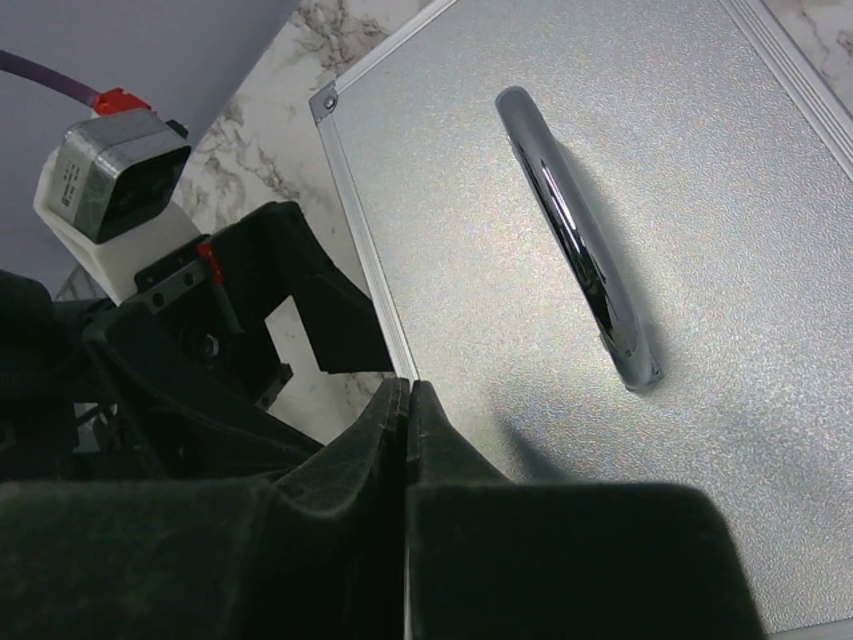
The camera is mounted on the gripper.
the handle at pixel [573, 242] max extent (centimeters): 9.1
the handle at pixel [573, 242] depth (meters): 0.123
